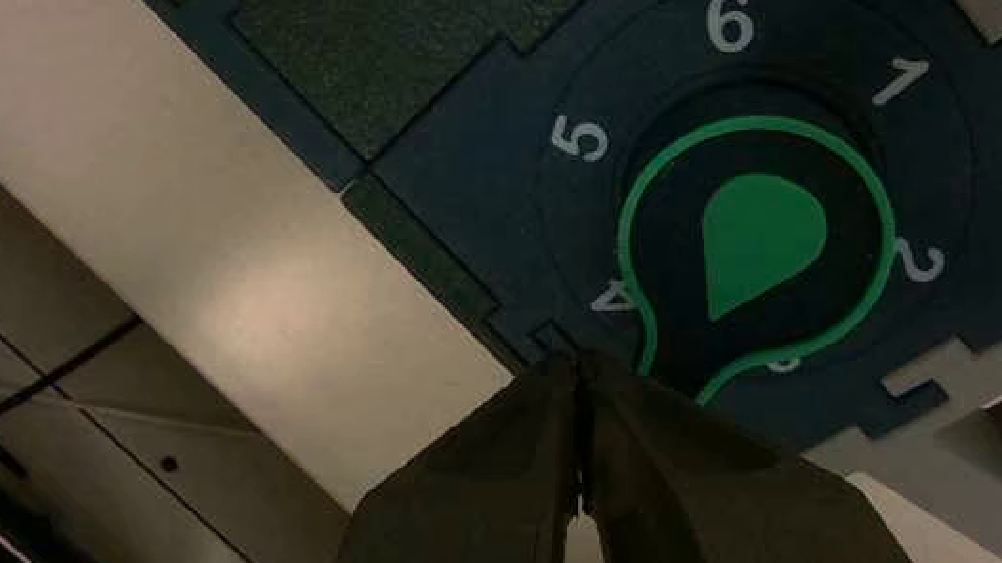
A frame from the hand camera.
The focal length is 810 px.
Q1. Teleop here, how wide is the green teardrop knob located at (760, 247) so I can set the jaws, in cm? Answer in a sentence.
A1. The green teardrop knob located at (760, 247) has a width of 4.1 cm.

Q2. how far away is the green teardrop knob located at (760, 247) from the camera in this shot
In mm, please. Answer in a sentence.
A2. From the lens, the green teardrop knob located at (760, 247) is about 125 mm away.

